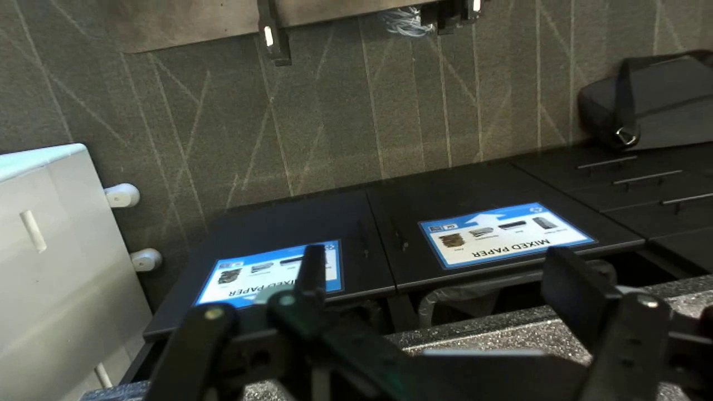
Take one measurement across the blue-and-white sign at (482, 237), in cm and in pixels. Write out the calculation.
True size ≈ 26.6 cm
Opposite edges: (432, 246), (566, 222)
Size in the image = sqrt((566 - 432)^2 + (246 - 222)^2) = 136 px
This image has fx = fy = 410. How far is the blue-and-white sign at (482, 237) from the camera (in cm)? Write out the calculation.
Depth = focal length * true size / size in the image = 410 * 26.6 / 136 = 80.2 cm
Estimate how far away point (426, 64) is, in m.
1.204
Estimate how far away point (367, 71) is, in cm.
119.9
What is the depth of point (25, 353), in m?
0.879
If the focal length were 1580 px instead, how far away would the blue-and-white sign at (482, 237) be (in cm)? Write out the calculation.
Depth = focal length * true size / size in the image = 1580 * 26.6 / 136 = 309.0 cm
